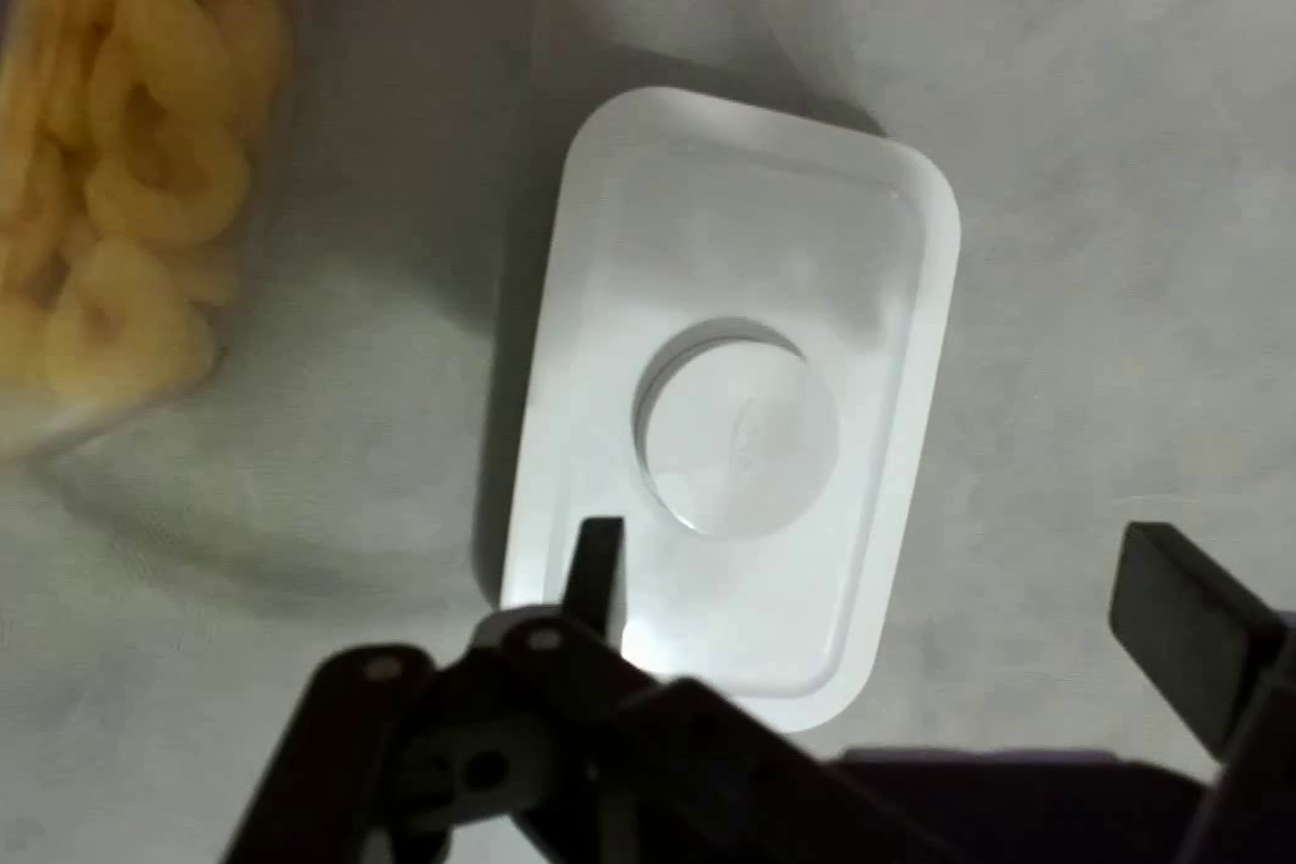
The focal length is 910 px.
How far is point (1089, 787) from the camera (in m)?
0.092
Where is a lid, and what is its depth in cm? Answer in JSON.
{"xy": [733, 618], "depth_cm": 25.3}
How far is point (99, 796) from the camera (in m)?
0.246
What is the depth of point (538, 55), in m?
0.235
